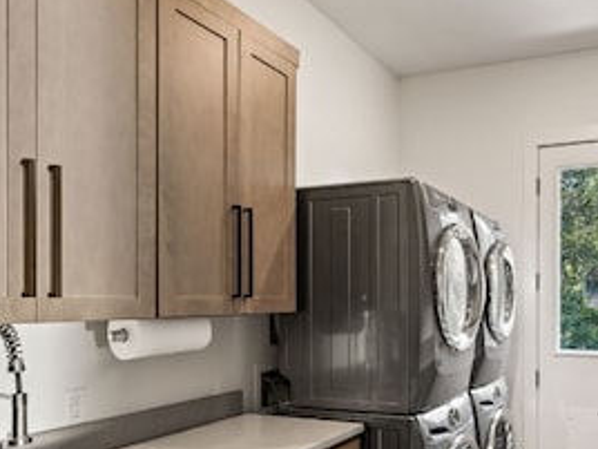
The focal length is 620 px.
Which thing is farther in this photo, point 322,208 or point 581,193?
point 581,193

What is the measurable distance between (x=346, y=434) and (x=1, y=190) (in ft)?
4.45

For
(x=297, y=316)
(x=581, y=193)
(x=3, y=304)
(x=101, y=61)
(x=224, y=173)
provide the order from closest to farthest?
1. (x=3, y=304)
2. (x=101, y=61)
3. (x=224, y=173)
4. (x=297, y=316)
5. (x=581, y=193)

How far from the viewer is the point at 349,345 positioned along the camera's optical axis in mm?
2454

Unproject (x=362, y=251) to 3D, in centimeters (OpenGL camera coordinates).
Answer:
(27, -11, -247)

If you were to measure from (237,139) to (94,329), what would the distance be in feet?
2.56

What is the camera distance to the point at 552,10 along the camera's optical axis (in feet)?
10.4

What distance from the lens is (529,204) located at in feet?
12.0

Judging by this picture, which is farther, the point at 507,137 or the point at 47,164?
the point at 507,137

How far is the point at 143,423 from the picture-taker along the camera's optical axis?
2.22m

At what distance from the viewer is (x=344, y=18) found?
3565 millimetres

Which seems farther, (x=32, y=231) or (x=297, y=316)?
(x=297, y=316)

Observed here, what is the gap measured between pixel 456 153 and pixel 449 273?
1.71 m

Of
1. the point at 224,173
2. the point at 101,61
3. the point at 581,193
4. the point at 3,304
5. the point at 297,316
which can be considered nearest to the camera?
the point at 3,304

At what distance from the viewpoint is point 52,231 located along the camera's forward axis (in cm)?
163

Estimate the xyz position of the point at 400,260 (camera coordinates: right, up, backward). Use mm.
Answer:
(402, -140, -2363)

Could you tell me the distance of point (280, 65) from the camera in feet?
8.45

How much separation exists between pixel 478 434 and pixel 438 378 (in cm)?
65

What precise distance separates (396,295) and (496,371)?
1.21 metres

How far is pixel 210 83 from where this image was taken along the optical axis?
2200 mm

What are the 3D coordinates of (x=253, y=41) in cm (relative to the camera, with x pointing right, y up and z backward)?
(-13, 64, -243)

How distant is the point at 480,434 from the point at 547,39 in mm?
2278

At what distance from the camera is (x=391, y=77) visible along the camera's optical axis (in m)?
4.22
